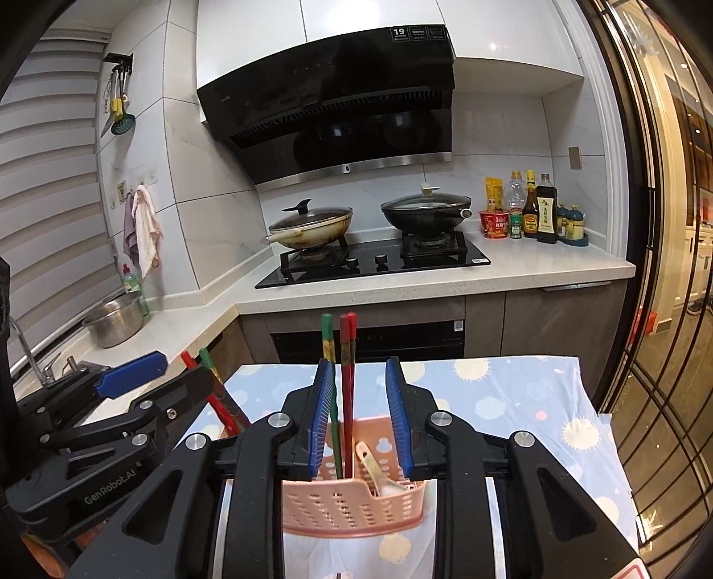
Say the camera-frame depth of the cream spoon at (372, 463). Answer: 233 mm from the camera.
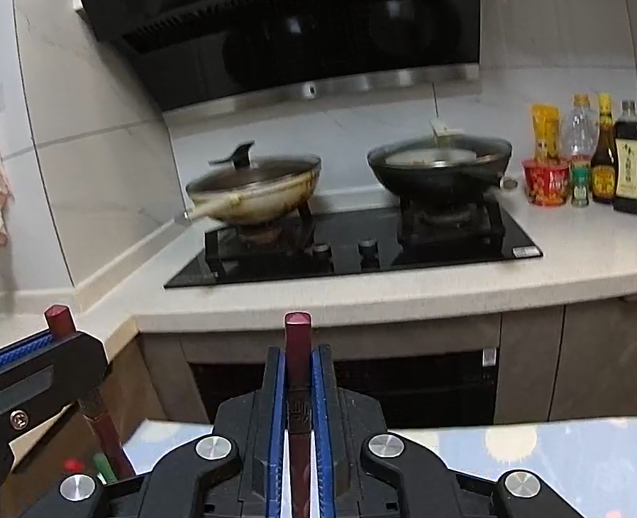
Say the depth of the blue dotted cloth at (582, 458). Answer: 381 mm from the camera.
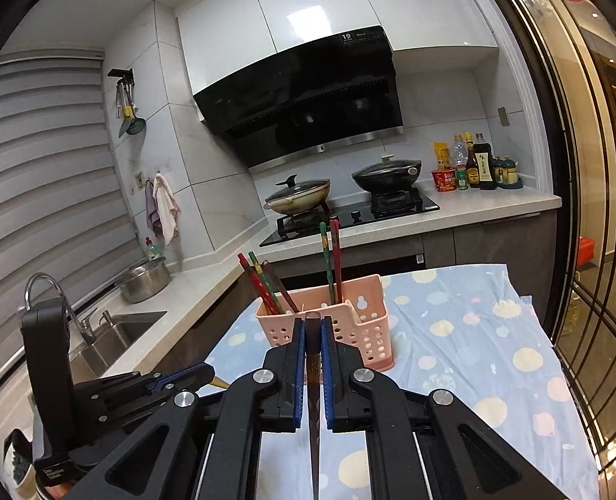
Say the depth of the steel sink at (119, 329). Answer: 764 mm from the camera.
